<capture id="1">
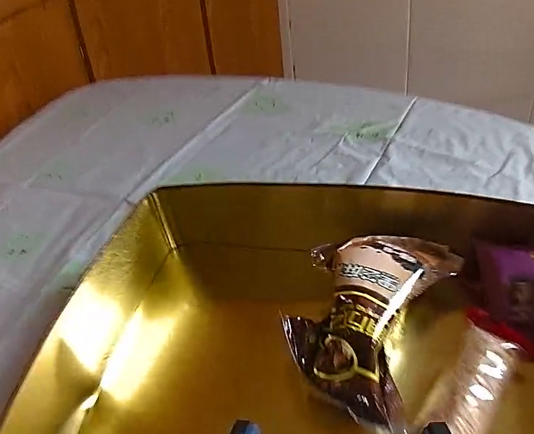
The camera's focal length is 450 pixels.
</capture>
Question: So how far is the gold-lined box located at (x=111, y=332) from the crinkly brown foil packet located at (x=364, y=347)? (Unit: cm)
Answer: 14.8

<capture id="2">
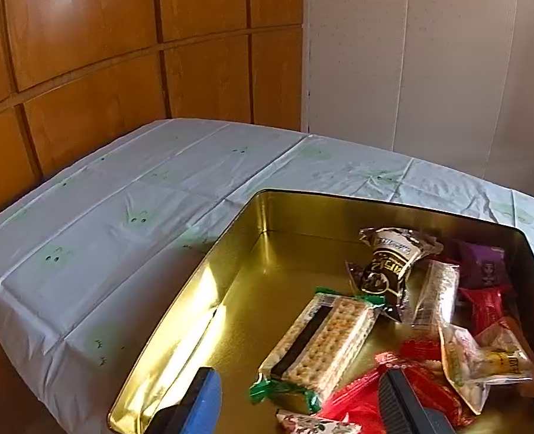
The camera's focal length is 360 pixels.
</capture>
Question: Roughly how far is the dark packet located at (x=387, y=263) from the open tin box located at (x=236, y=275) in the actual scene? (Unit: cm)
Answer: 13.7

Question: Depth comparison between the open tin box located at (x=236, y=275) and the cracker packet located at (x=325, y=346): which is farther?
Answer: open tin box

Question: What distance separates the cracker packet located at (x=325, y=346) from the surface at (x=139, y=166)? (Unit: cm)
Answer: 45.5

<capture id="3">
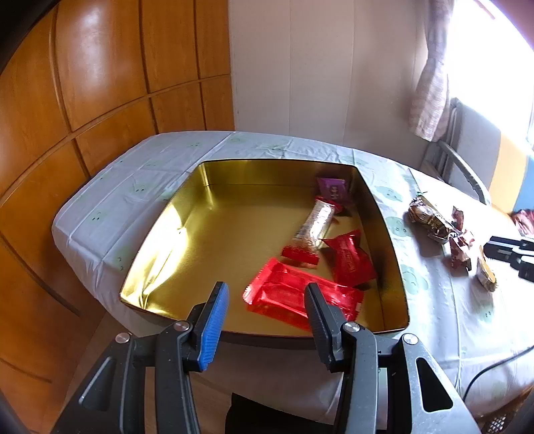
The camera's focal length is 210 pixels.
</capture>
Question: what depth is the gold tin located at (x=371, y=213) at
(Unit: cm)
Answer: 24.8

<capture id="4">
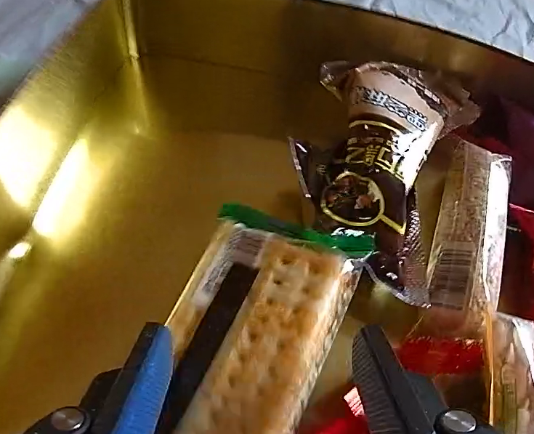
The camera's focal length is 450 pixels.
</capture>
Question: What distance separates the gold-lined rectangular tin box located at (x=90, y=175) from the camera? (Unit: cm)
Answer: 18.8

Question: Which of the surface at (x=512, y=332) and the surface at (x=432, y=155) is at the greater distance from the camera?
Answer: surface at (x=432, y=155)

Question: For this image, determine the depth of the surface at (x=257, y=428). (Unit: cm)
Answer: 11.7

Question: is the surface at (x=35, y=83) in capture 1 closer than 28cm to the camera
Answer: Nope

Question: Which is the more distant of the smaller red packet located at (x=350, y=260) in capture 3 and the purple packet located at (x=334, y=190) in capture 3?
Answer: purple packet

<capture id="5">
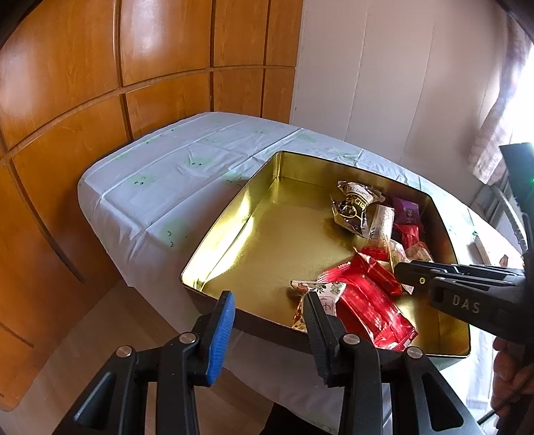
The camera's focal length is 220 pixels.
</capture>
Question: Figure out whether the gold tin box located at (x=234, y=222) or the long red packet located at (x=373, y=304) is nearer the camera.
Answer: long red packet

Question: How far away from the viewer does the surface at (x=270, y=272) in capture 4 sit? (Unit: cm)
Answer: 14.4

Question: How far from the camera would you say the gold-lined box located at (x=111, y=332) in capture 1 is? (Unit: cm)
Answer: 24.4

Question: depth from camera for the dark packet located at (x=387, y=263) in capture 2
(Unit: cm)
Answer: 28.4

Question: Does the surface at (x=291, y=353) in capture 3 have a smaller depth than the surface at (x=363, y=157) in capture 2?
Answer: Yep

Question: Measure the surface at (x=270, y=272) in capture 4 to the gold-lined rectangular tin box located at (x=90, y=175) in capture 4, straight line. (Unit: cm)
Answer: 9.8

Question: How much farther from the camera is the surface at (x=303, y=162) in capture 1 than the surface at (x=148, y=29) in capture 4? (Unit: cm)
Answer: 15.4

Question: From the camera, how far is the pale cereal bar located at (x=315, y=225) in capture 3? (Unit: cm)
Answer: 25.2

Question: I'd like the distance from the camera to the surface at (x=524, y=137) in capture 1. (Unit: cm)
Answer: 37.0

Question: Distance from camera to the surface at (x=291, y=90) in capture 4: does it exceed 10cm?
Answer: Yep

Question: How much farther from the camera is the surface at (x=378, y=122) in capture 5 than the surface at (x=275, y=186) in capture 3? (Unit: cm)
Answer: 78.3

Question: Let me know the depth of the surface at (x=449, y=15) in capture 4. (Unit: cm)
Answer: 27.8

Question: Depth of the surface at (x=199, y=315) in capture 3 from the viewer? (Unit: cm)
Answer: 8.5

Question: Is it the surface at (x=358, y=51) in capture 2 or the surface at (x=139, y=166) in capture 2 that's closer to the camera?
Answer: surface at (x=139, y=166) in capture 2

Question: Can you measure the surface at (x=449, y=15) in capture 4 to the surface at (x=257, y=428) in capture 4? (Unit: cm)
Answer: 29.2

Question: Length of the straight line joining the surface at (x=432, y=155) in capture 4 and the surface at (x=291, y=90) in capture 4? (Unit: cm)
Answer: 7.8

